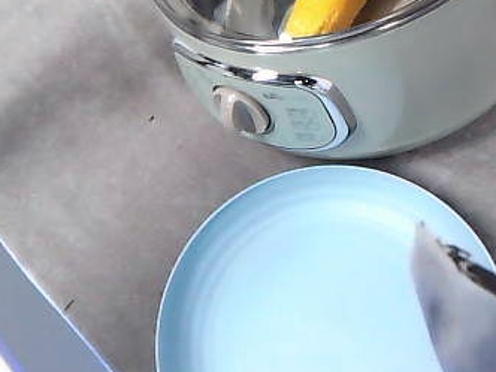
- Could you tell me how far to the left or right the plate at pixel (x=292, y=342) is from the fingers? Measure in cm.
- 6.3 centimetres to the right
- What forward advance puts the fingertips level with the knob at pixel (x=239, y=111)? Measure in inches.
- 10.2 inches
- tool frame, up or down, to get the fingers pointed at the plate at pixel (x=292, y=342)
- down
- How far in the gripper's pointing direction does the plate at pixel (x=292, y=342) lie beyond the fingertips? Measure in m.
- 0.209 metres
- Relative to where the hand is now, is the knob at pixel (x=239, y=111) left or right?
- right
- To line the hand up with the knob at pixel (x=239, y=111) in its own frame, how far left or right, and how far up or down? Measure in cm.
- 3.2 centimetres to the right, 6.4 centimetres down
